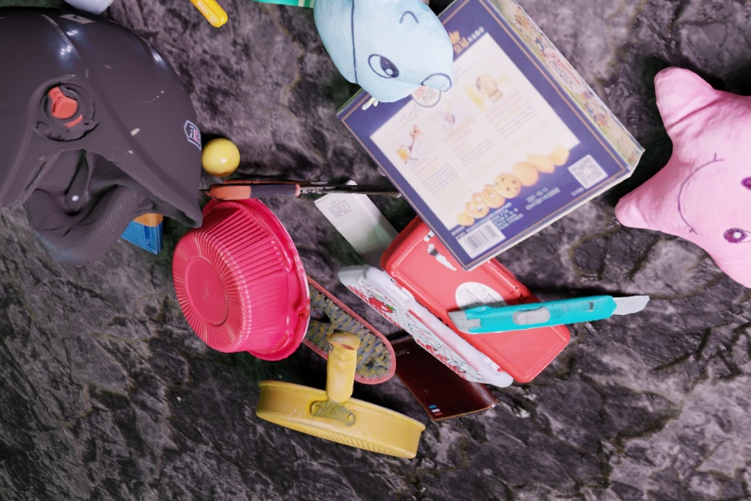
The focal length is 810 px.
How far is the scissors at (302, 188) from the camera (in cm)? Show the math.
Opposite edges: (203, 189), (397, 189)
Actual size across the view ≈ 18.4 cm
Size in the image = 397 − 203 = 194 px
Depth = focal length × actual size ÷ size in the image = 810 × 18.4 ÷ 194 = 76.8 cm
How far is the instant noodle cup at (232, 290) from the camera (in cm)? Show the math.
Opposite edges: (255, 199), (255, 356)
Actual size across the view ≈ 16.9 cm
Size in the image = 356 − 199 = 157 px
Depth = focal length × actual size ÷ size in the image = 810 × 16.9 ÷ 157 = 87.2 cm
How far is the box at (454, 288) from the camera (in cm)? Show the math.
Opposite edges: (387, 247), (544, 369)
Actual size across the view ≈ 19.3 cm
Size in the image = √((544 − 387)² + (369 − 247)²) = 199 px
Depth = focal length × actual size ÷ size in the image = 810 × 19.3 ÷ 199 = 78.6 cm
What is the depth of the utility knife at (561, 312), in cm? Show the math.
Opposite edges: (452, 322), (646, 305)
Actual size across the view ≈ 17.8 cm
Size in the image = √((646 − 452)² + (322 − 305)²) = 195 px
Depth = focal length × actual size ÷ size in the image = 810 × 17.8 ÷ 195 = 73.9 cm
